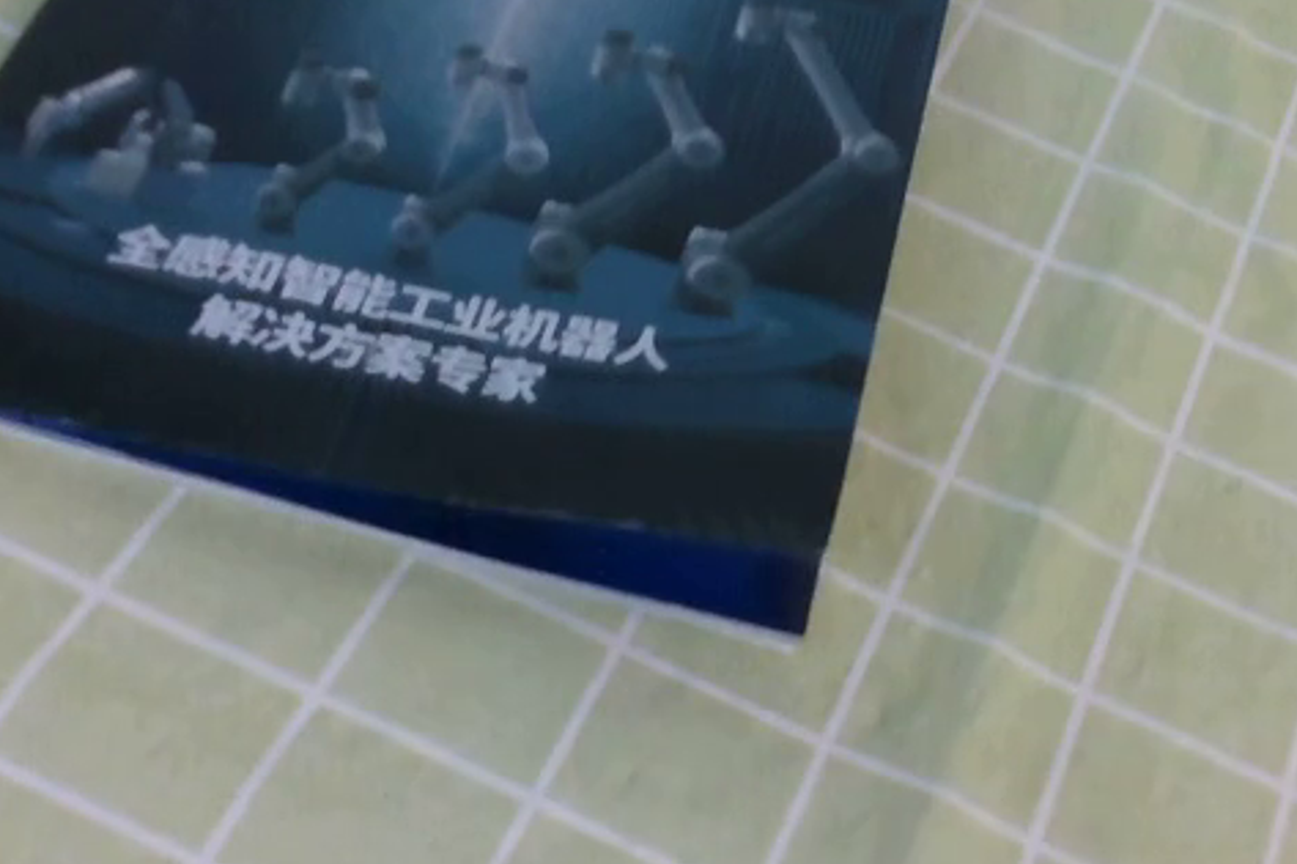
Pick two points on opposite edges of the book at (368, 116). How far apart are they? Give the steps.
Physical span ≈ 21.0 cm
Opposite edges: (26, 33), (891, 245)
Span in the image = √((891 - 26)² + (245 - 33)²) = 891 px
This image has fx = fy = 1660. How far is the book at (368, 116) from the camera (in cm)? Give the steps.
Depth = focal length · physical span / span in the image = 1660 · 21.0 / 891 = 39.1 cm
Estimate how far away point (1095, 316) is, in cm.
42.5
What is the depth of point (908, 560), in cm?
37.6
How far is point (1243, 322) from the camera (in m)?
0.435
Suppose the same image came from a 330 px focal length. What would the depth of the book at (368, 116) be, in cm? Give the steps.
Depth = focal length · physical span / span in the image = 330 · 21.0 / 891 = 7.8 cm
